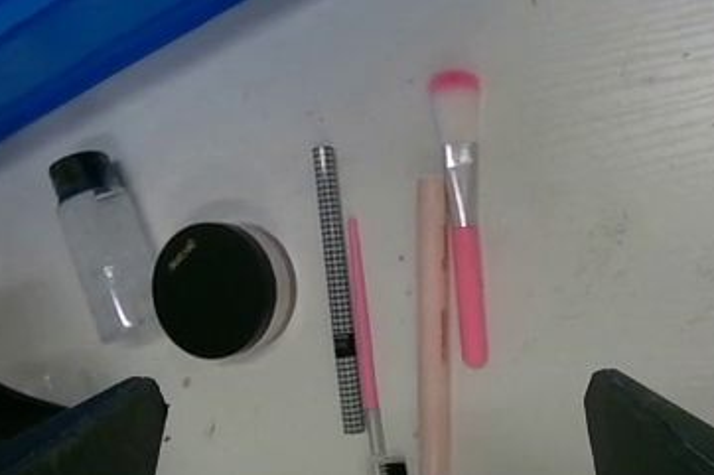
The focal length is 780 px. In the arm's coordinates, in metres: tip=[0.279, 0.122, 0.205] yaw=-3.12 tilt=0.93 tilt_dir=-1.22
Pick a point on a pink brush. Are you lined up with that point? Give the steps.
Pink brush: pixel (456, 89)
Going straight down, the gripper lands at: (565, 327)
Gap right in the image ~ -0.042 m
Gap up in the image ~ 0.099 m
Image right, in the arm's axes = (cos(yaw), sin(yaw)) = (cos(-3.12), sin(-3.12)) = (-1.000, -0.022)
Image up, in the arm's axes = (-sin(yaw), cos(yaw)) = (0.022, -1.000)
Move = gap right * image right + gap up * image up = -0.042 * (-1.000, -0.022) + 0.099 * (0.022, -1.000) = (0.044, -0.098) m
Goal = tip + move = (0.279, 0.122) + (0.044, -0.098) = (0.323, 0.024) m
Distance to move = sqrt(0.044**2 + (-0.098)**2) = 0.107 m
Lined up (within 0.02 m)? 0.107 >= 0.02, so no
